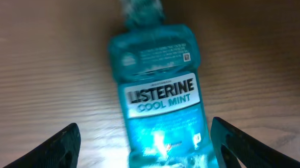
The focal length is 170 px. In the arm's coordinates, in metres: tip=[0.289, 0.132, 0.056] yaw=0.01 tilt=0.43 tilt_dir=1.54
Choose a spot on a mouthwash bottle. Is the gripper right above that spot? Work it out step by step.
Mouthwash bottle: at (155, 86)
Spot straight below the gripper: (140, 120)
Offset right in the picture ≈ 0.011 m
Offset up in the picture ≈ 0.027 m
Picture right, in the arm's axes = (cos(yaw), sin(yaw)) = (cos(0.01), sin(0.01)) = (1.000, 0.010)
Picture up, in the arm's axes = (-sin(yaw), cos(yaw)) = (-0.010, 1.000)
Move = offset right × picture right + offset up × picture up = 0.011 × (1.000, 0.010) + 0.027 × (-0.010, 1.000) = (0.011, 0.027) m
New position = tip + move = (0.289, 0.132) + (0.011, 0.027) = (0.300, 0.159) m
Distance to move = √(0.011² + 0.027²) = 0.029 m
Lined up (within 0.02 m)? 0.029 ≥ 0.02, so no
